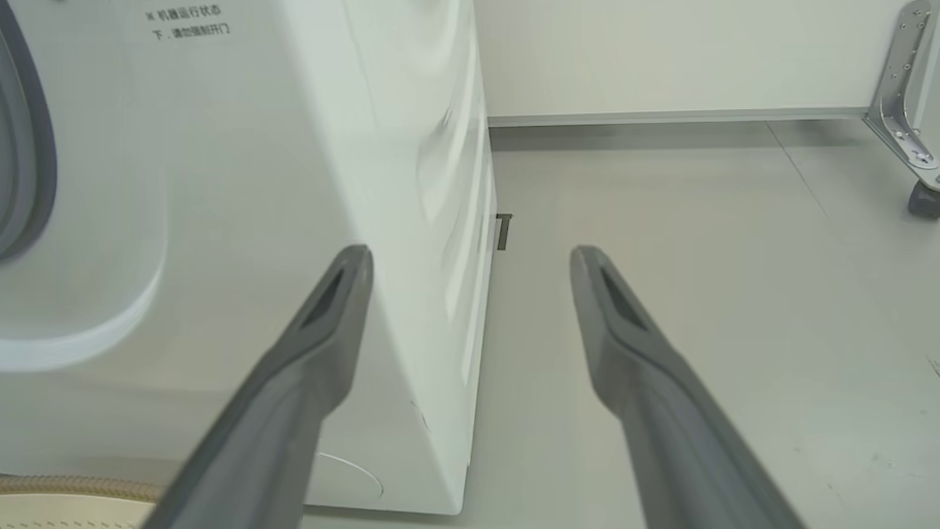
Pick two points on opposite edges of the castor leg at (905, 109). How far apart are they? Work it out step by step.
Actual span ≈ 24.6 cm
Endpoints: (893, 31), (923, 218)
Apparent span = √((923 − 893)² + (218 − 31)²) = 189 px
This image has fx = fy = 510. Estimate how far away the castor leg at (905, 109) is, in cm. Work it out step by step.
Depth = focal length × actual span / apparent span = 510 × 24.6 / 189 = 66.4 cm
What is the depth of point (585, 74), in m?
0.74
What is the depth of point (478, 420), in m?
0.48
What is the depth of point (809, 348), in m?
0.50
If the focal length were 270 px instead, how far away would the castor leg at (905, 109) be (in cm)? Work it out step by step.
Depth = focal length × actual span / apparent span = 270 × 24.6 / 189 = 35.1 cm
